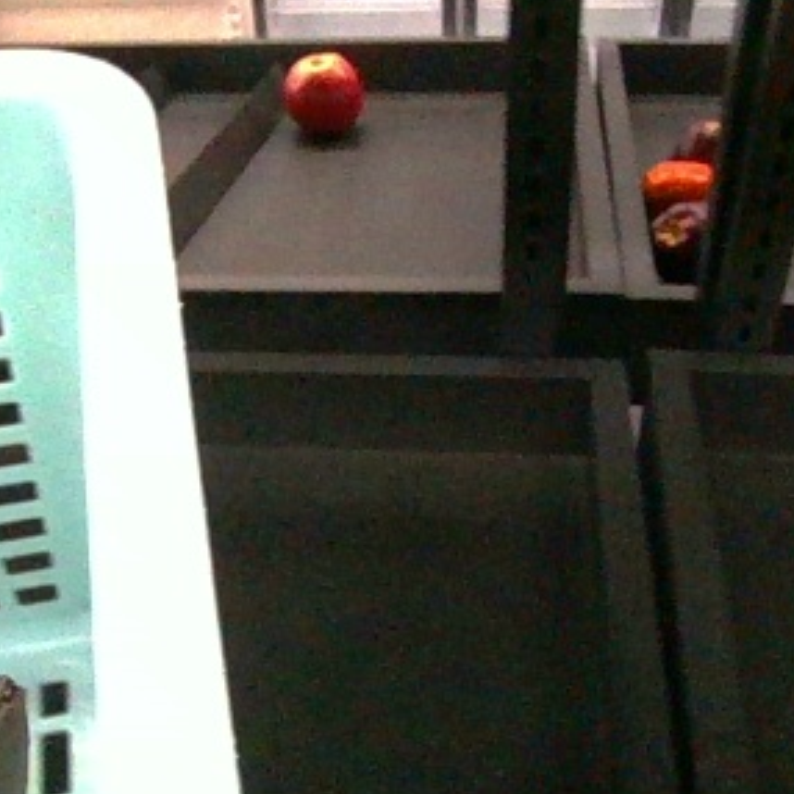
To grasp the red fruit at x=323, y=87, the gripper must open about 0.10 meters.
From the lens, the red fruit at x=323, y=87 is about 1.36 meters away.
